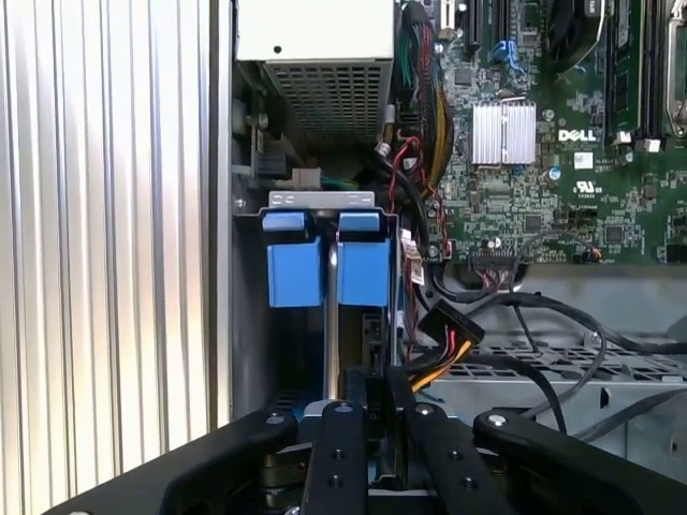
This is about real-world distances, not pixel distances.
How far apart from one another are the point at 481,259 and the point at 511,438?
0.219 meters

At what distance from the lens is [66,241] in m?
0.353

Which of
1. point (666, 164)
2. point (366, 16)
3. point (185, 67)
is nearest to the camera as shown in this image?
point (366, 16)

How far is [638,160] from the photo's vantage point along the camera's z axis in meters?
0.303

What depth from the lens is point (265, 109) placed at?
202 millimetres

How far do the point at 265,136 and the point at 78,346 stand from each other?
0.274m

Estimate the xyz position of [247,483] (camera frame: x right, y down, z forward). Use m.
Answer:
(-0.023, 0.053, 0.101)

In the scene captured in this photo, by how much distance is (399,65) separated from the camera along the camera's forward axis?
0.877 feet

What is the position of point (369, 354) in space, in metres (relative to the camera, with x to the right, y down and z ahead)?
(0.011, 0.040, 0.184)

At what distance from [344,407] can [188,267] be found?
26.2 centimetres

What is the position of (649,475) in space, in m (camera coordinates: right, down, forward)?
(0.060, 0.042, 0.083)

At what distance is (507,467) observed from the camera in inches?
3.96

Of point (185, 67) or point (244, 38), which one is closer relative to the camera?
point (244, 38)

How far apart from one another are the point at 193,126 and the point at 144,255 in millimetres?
113

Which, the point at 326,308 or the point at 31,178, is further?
the point at 31,178

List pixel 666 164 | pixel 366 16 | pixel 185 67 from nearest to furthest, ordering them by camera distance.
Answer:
pixel 366 16, pixel 666 164, pixel 185 67

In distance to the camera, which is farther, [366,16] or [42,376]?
[42,376]

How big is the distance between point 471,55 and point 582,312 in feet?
0.674

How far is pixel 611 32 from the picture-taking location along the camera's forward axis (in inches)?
11.69

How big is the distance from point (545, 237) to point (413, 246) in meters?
0.112

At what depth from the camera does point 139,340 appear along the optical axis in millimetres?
352

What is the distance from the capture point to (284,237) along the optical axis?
18.0cm

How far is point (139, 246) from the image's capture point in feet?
1.142
